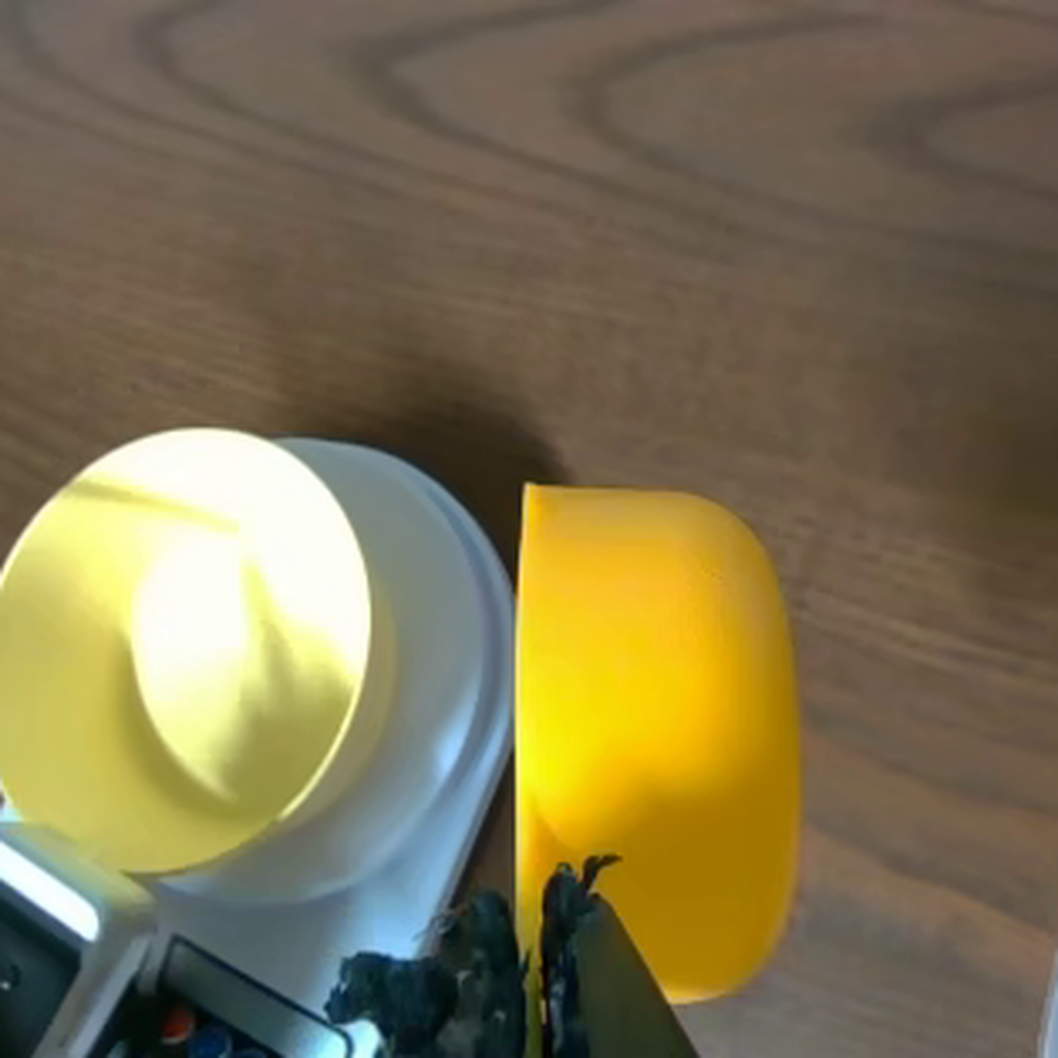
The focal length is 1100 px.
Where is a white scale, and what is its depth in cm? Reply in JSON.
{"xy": [341, 891], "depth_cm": 31.9}
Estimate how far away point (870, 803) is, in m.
0.30
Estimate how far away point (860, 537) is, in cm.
32.4
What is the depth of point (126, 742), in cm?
32.4
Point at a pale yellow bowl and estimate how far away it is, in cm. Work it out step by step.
Pixel: (183, 638)
Edge pixels: (82, 472), (262, 830)
Apparent size = √((262 - 82)² + (830 - 472)²) = 401 px
Actual size ≈ 11.3 cm
Distance from the camera = focal length × actual size / apparent size = 1100 × 11.3 / 401 = 31.0 cm
